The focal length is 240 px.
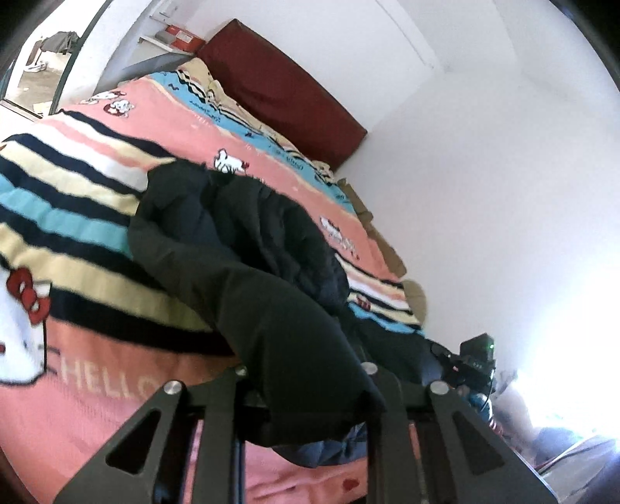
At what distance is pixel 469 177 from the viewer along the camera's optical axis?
1058 millimetres

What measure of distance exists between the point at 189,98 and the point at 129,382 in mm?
1213

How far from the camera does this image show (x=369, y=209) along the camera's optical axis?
60.58 inches

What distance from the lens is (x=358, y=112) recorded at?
1697mm

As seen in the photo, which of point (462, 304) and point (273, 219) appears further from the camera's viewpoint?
point (462, 304)

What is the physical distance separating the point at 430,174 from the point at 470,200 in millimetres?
348

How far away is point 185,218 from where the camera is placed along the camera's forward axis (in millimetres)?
271

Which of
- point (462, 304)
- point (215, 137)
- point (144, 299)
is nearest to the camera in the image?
point (144, 299)

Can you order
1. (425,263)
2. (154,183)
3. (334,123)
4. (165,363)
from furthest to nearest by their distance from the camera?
1. (334,123)
2. (425,263)
3. (154,183)
4. (165,363)

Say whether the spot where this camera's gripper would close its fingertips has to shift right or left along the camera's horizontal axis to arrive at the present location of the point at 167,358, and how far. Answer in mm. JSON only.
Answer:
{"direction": "left", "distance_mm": 145}

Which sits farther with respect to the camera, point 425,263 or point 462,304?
point 425,263

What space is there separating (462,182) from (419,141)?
52.5 centimetres

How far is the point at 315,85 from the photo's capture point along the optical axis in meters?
1.395

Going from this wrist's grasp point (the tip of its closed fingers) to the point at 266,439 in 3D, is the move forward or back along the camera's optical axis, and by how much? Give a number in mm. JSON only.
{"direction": "back", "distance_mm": 67}

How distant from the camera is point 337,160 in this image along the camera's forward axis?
186.4cm

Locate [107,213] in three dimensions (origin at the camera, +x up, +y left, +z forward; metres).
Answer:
(0.071, 0.294, 0.255)

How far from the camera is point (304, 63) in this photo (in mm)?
1317

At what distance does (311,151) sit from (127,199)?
65.40 inches

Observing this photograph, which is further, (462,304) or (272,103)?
(272,103)

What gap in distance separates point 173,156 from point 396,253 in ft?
3.818

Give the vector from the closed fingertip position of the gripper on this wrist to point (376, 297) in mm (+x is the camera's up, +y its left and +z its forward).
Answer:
(-103, -259, 733)

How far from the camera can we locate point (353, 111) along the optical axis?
168.0cm

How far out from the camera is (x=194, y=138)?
624 millimetres

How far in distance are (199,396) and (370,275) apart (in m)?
0.973

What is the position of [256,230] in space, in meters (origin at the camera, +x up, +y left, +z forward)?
(0.040, 0.067, 0.308)

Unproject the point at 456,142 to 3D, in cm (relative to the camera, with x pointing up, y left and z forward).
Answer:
(76.4, -96.2, 117.6)

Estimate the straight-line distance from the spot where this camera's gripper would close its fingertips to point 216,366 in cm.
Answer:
16.4
